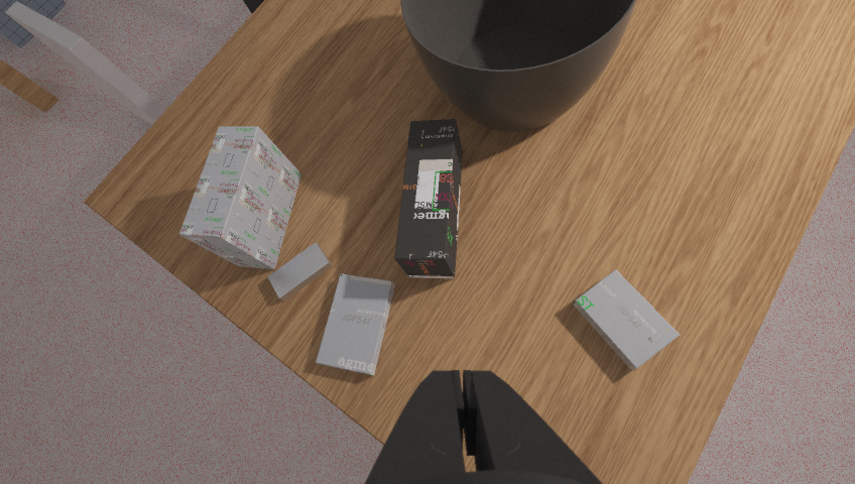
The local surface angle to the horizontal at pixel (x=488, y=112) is 76 deg.
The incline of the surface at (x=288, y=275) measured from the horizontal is 0 deg.
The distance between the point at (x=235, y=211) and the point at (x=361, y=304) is 6.3 inches.
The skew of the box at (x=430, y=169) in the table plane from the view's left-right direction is 85 deg.
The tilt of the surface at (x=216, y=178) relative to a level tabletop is 0 deg.
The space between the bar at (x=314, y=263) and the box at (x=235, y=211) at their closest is 0.4 inches.
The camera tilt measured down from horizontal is 66 deg.
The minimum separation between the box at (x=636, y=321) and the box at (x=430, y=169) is 4.9 inches.
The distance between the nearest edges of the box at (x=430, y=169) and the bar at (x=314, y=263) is 3.7 inches.
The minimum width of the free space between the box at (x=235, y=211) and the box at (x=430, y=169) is 6.2 inches.
